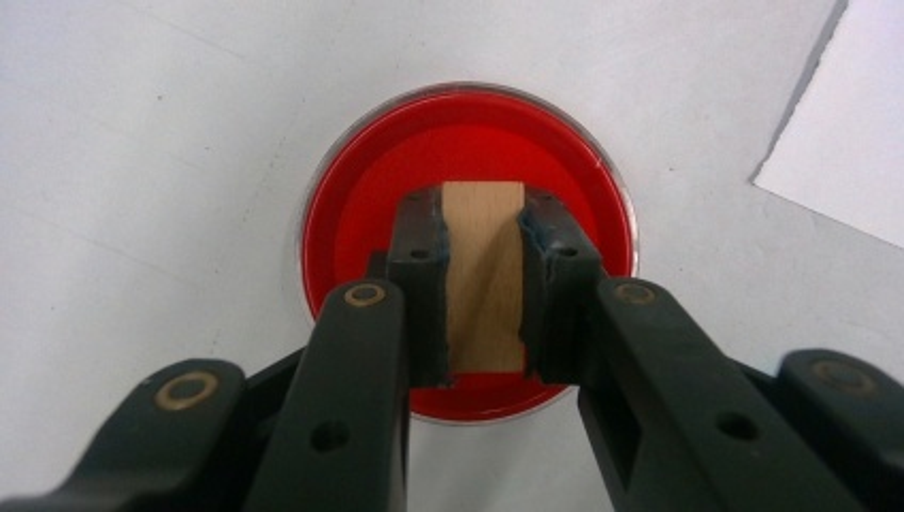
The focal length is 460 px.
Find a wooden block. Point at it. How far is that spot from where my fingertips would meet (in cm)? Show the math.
Where the fingertips would meet: pixel (472, 236), depth ≈ 10.8 cm
Wooden block: pixel (480, 203), depth ≈ 9.2 cm
Ahead = object depth − fingertip depth = 9.2 − 10.8 = -1.6 cm
Right of the fingertips ≈ 0.1 cm
Down from the fingertips ≈ -0.6 cm
Distance = √(ahead² + right² + down²) = √((-1.6)² + 0.1² + (-0.6)²) = 1.7 cm
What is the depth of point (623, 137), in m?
0.12
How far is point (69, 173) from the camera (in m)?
0.12
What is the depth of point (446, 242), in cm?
7.8
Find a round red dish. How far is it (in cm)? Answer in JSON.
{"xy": [463, 133], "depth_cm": 10.5}
